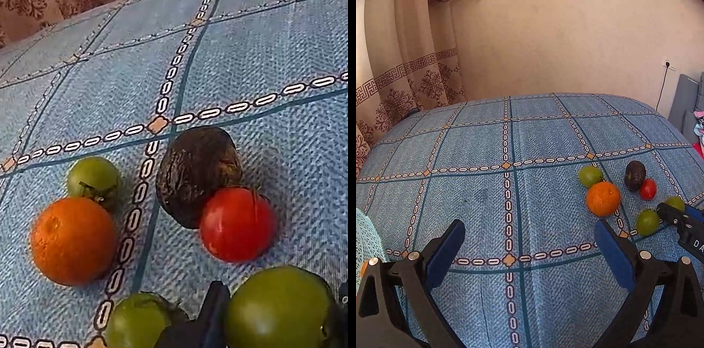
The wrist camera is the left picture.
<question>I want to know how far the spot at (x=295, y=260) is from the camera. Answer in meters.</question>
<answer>0.136 m.</answer>
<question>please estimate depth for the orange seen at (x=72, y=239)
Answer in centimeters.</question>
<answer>16.0 cm.</answer>
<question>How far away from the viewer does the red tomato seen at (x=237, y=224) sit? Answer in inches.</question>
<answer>5.4 in.</answer>
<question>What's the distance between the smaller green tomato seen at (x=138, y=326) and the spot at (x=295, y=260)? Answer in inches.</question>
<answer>2.4 in.</answer>
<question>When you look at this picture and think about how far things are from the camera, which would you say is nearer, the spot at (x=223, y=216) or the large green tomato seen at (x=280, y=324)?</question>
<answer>The large green tomato seen at (x=280, y=324).</answer>
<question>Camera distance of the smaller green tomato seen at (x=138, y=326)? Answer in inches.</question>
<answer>4.8 in.</answer>
